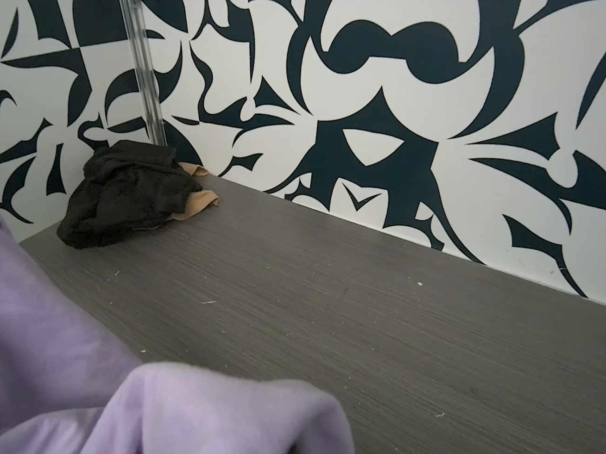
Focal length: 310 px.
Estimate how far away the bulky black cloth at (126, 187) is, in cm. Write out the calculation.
Physical span ≈ 24.1 cm
Endpoints: (66, 213), (179, 166)
Span in pixels = √((179 - 66)² + (213 - 166)²) = 122 px
Depth = focal length · physical span / span in pixels = 310 · 24.1 / 122 = 61.2 cm
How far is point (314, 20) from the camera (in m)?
0.545
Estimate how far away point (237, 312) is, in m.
0.482
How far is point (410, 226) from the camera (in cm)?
62.4
